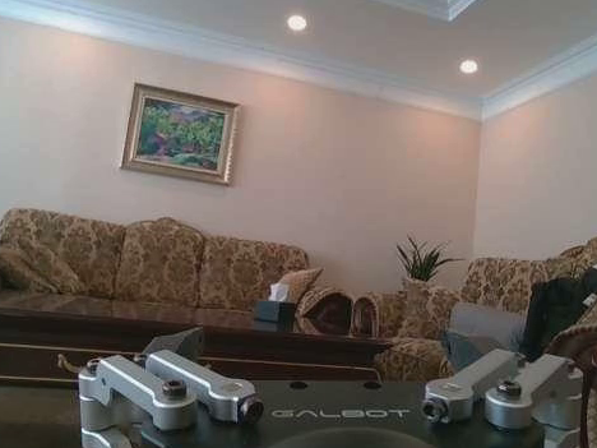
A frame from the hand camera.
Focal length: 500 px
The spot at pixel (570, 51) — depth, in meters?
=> Around 3.428 meters.
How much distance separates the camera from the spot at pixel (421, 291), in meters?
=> Around 2.655 meters.
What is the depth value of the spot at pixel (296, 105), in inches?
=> Around 154.2 inches.
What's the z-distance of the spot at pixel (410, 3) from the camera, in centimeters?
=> Around 313.3 centimeters.
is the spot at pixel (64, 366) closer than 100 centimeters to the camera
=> No.
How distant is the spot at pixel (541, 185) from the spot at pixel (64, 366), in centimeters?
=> Around 333.5 centimeters.
